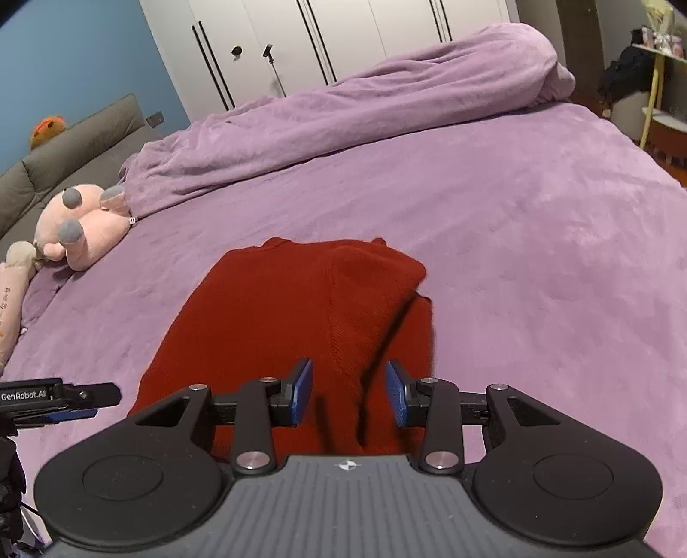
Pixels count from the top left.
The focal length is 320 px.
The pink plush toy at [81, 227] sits 0.68 meters from the camera.
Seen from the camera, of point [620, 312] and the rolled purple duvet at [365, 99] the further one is the rolled purple duvet at [365, 99].
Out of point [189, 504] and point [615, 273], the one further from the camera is point [615, 273].
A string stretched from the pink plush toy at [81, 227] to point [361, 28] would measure 1.85 meters.
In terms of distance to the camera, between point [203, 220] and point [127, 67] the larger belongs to point [127, 67].
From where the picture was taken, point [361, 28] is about 1.48 meters away.
